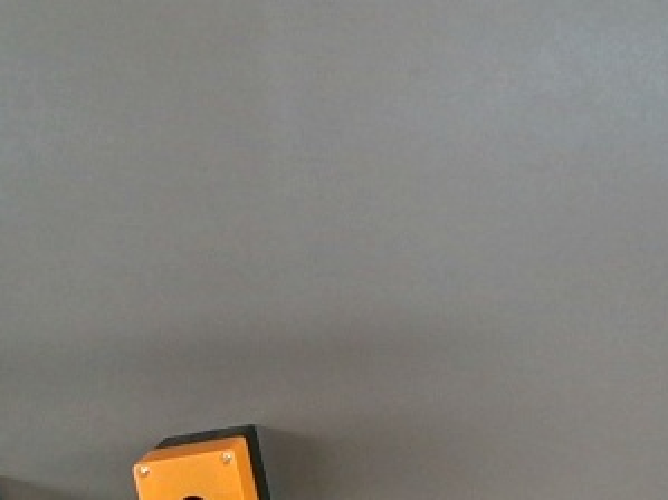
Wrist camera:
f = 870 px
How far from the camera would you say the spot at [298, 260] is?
Approximately 0.636 meters.

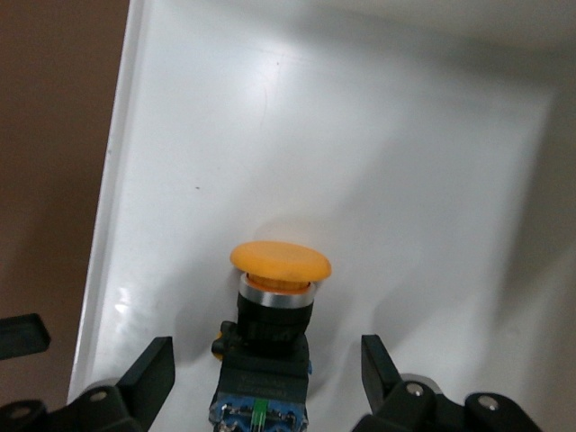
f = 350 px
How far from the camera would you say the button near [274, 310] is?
Approximately 0.158 meters.

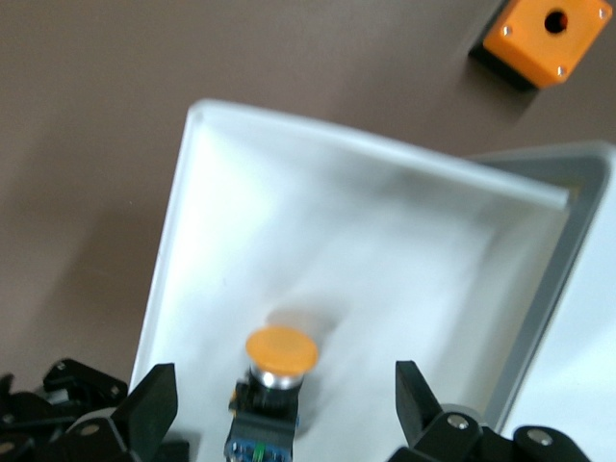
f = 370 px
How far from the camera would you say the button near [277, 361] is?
Approximately 0.206 meters.

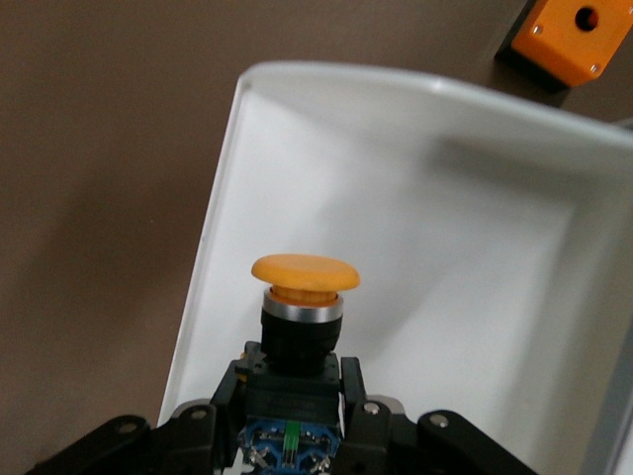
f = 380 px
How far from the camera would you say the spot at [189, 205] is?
Approximately 0.397 meters.

